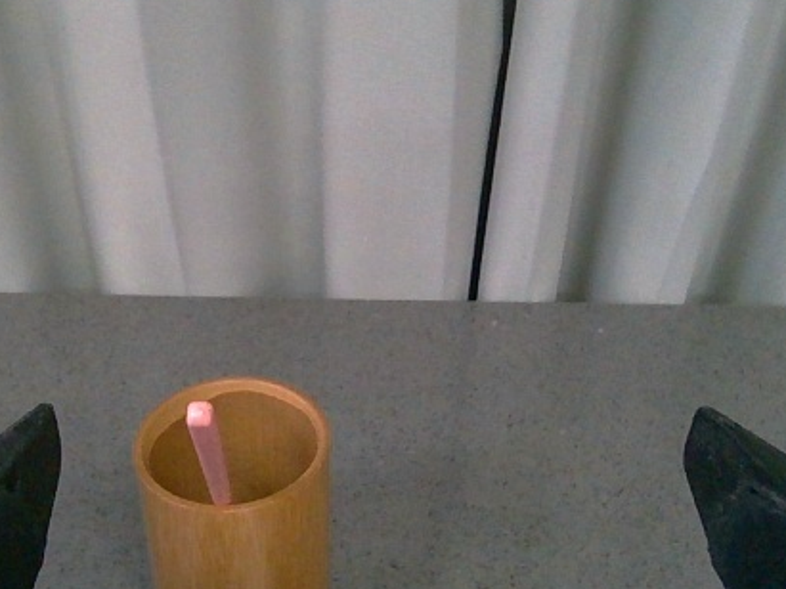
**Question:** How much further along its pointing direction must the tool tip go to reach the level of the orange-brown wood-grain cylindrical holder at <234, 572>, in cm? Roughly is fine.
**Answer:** About 12 centimeters.

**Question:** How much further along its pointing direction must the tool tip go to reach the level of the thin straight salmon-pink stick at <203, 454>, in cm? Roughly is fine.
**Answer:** About 10 centimeters.

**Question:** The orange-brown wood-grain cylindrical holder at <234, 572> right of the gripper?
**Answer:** No.

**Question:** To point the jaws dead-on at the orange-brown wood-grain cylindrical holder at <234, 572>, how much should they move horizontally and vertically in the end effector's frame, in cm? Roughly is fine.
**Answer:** Left 3 centimeters, down 19 centimeters.

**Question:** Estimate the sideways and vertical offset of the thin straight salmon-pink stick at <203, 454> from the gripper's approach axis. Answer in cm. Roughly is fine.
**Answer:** Left 4 centimeters, down 10 centimeters.

